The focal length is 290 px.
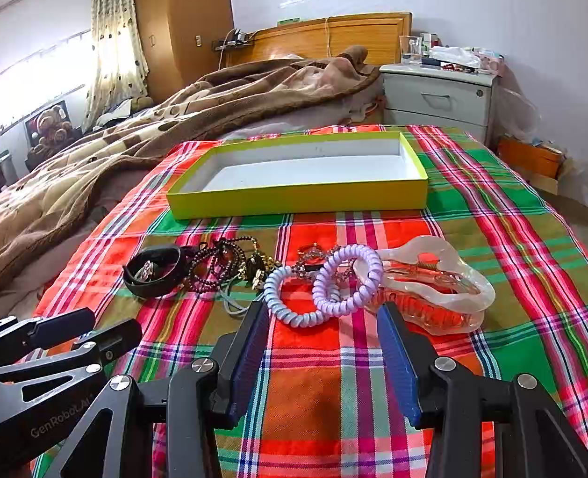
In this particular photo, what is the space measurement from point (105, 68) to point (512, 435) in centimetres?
287.2

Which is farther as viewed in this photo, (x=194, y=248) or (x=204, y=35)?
(x=204, y=35)

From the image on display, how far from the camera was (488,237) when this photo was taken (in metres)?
0.22

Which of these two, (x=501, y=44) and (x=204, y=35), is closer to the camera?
(x=501, y=44)

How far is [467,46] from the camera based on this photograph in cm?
91.4

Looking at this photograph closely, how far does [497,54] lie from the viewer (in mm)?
765

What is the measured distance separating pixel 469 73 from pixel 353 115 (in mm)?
454

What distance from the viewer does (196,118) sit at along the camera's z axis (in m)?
0.66

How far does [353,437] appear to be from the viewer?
11.7 centimetres

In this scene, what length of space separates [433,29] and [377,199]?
132.8cm

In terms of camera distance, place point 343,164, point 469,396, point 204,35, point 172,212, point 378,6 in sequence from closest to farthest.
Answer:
point 469,396, point 172,212, point 343,164, point 378,6, point 204,35

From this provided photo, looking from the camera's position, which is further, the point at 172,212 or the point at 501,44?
the point at 501,44

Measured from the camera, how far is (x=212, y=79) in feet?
4.48

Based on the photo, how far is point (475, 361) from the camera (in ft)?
0.43

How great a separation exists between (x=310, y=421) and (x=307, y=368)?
0.107 feet

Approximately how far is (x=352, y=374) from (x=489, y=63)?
1.23 m

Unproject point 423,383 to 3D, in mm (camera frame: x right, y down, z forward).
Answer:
(36, 41, 68)

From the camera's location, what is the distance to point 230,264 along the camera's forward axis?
23.3cm

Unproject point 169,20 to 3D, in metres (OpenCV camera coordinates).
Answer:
(-0.921, -1.518, 1.457)

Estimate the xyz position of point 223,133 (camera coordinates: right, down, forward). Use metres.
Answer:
(-0.177, -0.257, 0.658)

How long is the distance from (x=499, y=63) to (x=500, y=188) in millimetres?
990

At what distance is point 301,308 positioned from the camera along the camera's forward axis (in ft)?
0.63

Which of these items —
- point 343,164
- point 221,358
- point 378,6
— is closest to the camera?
point 221,358
